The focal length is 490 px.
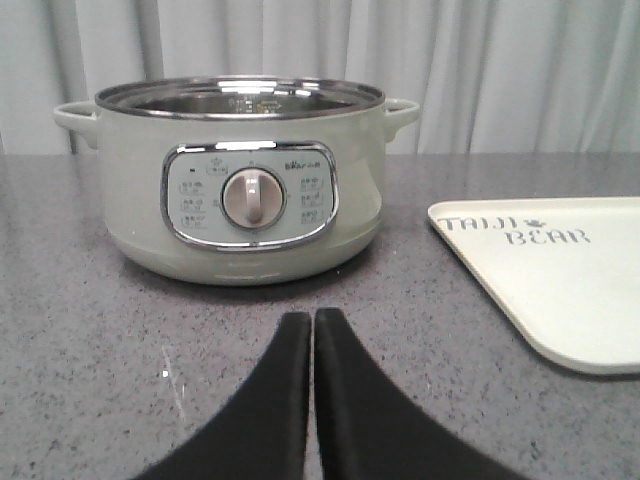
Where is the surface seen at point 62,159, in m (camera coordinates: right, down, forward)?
(-0.360, -0.087, 0.731)

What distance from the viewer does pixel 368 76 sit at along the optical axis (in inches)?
29.01

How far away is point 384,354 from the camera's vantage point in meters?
0.311

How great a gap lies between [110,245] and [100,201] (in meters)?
0.130

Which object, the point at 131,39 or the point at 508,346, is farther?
the point at 131,39

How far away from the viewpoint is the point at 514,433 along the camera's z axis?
25.3 centimetres

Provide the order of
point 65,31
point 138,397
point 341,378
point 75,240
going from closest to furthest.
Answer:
point 341,378 → point 138,397 → point 75,240 → point 65,31

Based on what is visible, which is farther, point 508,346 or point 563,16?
point 563,16

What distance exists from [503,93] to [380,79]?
0.187m

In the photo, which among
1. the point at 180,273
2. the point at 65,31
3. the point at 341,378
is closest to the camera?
the point at 341,378

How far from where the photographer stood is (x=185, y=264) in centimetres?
34.7

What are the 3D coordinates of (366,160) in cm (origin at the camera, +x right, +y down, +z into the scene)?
(4.4, -4.4, 37.2)

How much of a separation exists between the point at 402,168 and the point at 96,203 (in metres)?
0.404

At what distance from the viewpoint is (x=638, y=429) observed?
0.255 meters

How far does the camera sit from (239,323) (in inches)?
13.40

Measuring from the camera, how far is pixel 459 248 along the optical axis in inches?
16.62

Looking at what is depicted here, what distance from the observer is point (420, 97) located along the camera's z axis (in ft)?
2.507

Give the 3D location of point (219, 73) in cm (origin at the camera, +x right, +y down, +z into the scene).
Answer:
(-13.2, -21.6, 73.8)

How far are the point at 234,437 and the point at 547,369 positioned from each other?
0.927ft

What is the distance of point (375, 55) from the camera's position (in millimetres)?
733

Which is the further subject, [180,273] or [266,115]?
[180,273]

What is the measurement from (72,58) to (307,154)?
0.552 m

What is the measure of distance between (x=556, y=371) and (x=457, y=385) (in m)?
0.063
